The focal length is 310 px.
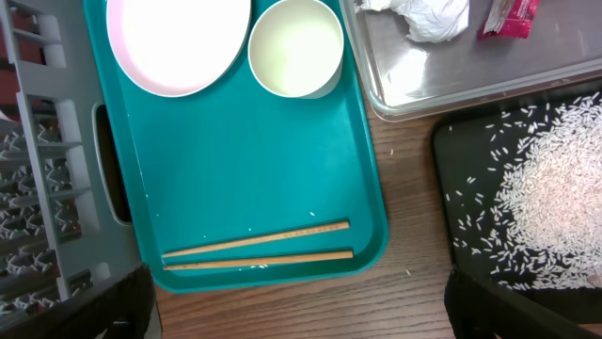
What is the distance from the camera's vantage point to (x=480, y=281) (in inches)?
3.11

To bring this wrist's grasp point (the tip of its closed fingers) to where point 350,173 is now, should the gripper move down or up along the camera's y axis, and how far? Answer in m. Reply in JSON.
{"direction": "up", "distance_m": 0.029}

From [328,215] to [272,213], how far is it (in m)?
0.06

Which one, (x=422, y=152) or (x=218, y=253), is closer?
(x=422, y=152)

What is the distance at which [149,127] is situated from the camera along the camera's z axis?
1.246 feet

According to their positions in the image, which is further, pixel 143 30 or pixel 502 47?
pixel 143 30

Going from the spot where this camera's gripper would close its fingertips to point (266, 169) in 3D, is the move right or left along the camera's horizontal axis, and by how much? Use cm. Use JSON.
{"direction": "left", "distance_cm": 3.5}

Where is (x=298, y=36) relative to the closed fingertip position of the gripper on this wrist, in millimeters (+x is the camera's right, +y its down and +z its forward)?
(0, -138, 144)

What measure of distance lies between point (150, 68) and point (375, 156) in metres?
0.28

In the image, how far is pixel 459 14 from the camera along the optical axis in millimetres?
249

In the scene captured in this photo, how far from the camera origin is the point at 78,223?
333 mm

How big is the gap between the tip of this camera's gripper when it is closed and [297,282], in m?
0.27

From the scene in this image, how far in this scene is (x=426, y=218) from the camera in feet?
1.00

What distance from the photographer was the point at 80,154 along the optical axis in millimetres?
343

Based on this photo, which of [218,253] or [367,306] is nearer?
[367,306]

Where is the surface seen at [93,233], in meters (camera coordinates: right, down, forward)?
(-0.232, 0.073, 0.342)

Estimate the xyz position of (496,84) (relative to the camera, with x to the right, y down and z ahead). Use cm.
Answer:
(17.9, -7.6, 27.5)

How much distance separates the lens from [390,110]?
291mm

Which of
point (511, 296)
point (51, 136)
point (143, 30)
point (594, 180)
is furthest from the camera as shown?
point (143, 30)

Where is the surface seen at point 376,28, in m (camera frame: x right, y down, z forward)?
(0.076, -0.136, 0.297)

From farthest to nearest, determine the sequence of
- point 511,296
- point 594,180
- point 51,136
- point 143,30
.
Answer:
point 143,30 → point 51,136 → point 594,180 → point 511,296

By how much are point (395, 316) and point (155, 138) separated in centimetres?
34.6

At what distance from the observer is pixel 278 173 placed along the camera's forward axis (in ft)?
1.11

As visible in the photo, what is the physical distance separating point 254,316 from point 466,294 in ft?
1.10

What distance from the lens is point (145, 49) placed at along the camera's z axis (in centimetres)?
36.4

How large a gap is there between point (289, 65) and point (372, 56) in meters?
0.10

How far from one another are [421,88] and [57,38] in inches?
15.65
